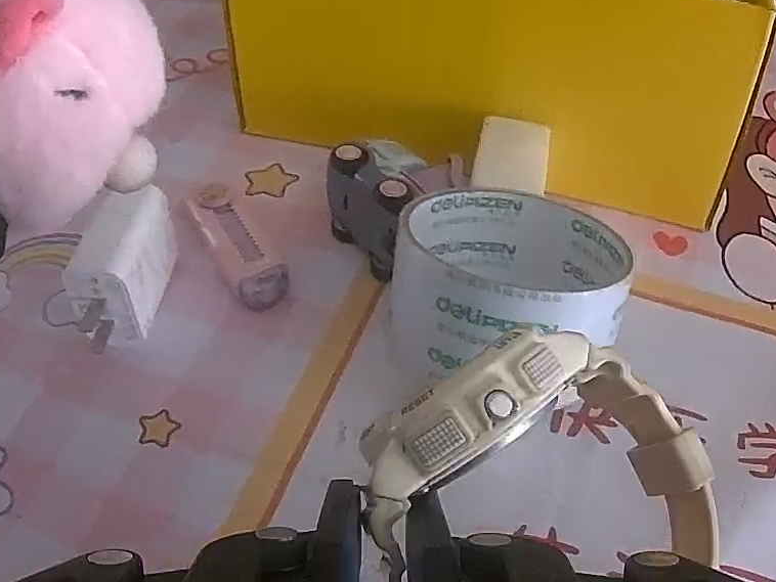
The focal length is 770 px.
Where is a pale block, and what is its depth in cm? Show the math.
Location: (509, 151)
Endpoints: (475, 151), (547, 161)
Size in pixels = sqrt((547 - 475)^2 + (161 - 151)^2) = 73 px
Physical size ≈ 3.0 cm
Distance = focal length * physical size / size in pixels = 770 * 3.0 / 73 = 31.6 cm
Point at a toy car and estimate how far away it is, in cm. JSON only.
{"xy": [371, 187], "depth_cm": 29.8}
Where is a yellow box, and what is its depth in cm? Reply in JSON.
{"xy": [484, 91], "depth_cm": 32.1}
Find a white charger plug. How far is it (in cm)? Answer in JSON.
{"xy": [121, 276], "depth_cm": 26.5}
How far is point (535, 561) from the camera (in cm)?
8.9
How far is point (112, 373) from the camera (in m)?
0.29
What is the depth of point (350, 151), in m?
0.31
